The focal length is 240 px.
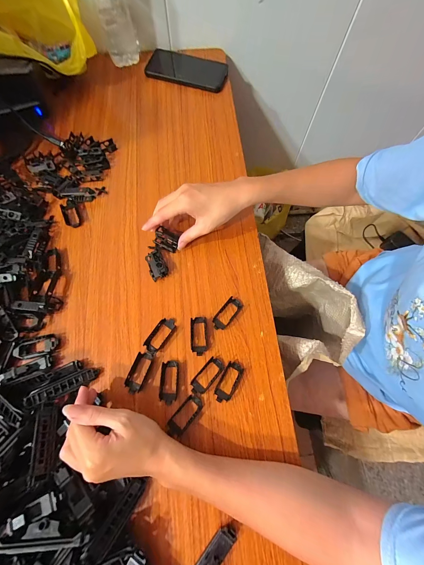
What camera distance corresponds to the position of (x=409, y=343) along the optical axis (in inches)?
10.86

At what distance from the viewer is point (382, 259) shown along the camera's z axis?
0.442 metres

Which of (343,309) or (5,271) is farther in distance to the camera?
(343,309)

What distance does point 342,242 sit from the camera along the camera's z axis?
71.7cm

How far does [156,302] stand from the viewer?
0.342 metres

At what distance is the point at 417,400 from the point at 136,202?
0.462m

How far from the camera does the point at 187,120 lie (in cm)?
47.1

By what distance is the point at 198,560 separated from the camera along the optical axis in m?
0.250

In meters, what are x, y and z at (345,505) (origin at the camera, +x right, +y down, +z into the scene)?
(0.129, 0.215, 0.229)

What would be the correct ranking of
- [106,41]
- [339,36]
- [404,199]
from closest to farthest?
1. [404,199]
2. [339,36]
3. [106,41]

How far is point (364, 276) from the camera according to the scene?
18.01 inches

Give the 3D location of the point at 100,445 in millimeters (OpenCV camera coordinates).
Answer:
(-107, 155, 227)

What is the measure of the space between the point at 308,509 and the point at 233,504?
2.77 inches

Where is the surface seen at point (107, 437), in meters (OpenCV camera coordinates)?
(-0.103, 0.153, 0.234)

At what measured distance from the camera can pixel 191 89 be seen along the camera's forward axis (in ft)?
1.638

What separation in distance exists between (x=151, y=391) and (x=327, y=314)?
1.118 ft

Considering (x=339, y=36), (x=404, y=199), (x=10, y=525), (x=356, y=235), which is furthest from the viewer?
(x=356, y=235)

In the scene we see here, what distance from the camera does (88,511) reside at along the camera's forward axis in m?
0.233

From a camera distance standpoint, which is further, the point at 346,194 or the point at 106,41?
the point at 106,41

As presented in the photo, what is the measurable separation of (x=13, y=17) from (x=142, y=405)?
71.9cm

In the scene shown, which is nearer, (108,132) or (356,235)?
(108,132)

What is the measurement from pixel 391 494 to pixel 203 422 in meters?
0.957

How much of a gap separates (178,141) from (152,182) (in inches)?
4.19
